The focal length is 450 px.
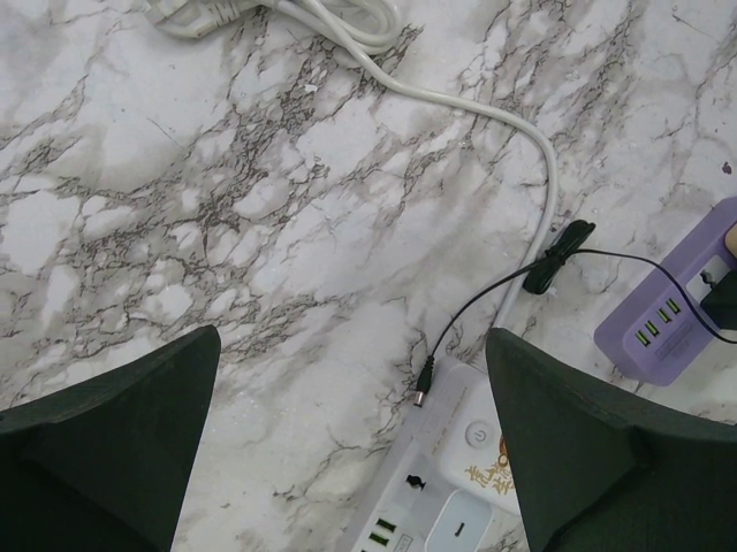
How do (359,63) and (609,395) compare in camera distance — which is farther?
(359,63)

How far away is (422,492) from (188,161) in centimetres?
26.2

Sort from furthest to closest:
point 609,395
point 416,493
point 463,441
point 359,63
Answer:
point 359,63 → point 416,493 → point 463,441 → point 609,395

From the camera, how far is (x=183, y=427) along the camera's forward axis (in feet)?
0.396

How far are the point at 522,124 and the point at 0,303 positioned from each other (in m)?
0.369

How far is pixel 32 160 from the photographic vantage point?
291 mm

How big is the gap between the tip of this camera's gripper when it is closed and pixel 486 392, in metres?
0.108

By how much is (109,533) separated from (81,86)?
1.011 feet

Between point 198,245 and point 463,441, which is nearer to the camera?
point 463,441

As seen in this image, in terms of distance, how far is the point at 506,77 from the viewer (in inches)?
12.85

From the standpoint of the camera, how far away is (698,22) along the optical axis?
0.344 m

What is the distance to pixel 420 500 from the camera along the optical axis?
0.893ft

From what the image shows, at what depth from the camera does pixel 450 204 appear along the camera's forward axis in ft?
1.048

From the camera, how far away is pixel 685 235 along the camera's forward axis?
338 mm

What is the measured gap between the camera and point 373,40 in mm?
299

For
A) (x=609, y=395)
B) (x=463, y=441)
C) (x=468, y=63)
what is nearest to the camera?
(x=609, y=395)

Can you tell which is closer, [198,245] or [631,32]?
[198,245]

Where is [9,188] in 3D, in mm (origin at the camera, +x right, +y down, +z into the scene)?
(-235, -61, 289)

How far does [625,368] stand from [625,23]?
0.259 m

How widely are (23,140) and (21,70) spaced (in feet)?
0.151

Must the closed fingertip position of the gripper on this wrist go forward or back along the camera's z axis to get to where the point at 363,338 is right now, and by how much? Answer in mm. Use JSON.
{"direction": "forward", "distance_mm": 161}

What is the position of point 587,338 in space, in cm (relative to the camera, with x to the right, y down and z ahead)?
(15.7, 4.2, 32.8)

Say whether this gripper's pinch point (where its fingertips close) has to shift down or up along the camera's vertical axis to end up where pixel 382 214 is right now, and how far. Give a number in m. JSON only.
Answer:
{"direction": "up", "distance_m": 0.065}

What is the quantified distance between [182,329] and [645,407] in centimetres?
27.8

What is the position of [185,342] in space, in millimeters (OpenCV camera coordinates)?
(-53, 17, 127)

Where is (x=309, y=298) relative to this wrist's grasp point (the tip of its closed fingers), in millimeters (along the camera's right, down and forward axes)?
(-36, -7, 158)

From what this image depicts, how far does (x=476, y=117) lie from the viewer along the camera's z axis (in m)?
0.323
